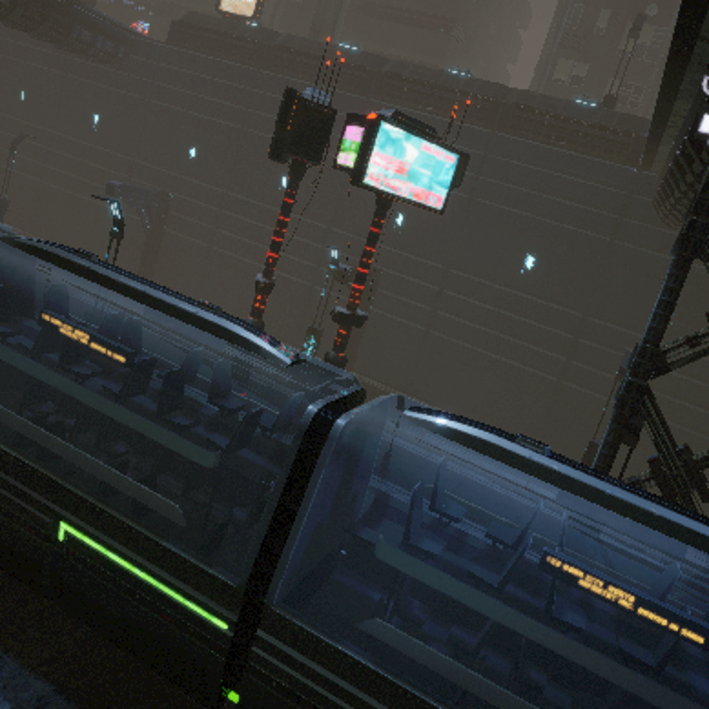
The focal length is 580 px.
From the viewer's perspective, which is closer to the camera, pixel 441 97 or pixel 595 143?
pixel 595 143

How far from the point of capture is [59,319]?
9614mm

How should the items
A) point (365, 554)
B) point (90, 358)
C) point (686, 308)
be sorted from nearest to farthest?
point (365, 554) → point (90, 358) → point (686, 308)

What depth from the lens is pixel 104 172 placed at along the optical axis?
31.8 meters

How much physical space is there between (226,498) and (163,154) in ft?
78.7

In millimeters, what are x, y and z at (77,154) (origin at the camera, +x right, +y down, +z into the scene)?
(-14906, -11044, 32399)

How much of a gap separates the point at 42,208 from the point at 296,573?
1283 inches

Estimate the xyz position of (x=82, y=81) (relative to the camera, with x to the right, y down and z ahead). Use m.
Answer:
(-14.48, -14.83, 31.69)

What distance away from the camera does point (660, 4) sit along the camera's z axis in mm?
29163

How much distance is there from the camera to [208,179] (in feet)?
96.3

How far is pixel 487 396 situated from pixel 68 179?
2551 cm

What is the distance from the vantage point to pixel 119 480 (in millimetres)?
9474

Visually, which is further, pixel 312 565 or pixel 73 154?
pixel 73 154

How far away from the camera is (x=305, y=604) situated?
33.2 feet

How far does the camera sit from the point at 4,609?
446 inches

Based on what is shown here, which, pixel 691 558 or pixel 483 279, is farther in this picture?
pixel 483 279

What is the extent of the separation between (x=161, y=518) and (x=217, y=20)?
2731 cm

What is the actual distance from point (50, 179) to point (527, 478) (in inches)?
1175

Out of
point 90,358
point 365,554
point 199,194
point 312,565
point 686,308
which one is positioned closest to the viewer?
point 312,565

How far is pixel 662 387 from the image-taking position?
2167 cm

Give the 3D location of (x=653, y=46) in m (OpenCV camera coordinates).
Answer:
(16.67, -17.19, 29.69)

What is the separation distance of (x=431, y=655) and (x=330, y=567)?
3.36 meters

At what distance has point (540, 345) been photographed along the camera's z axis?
23442 millimetres
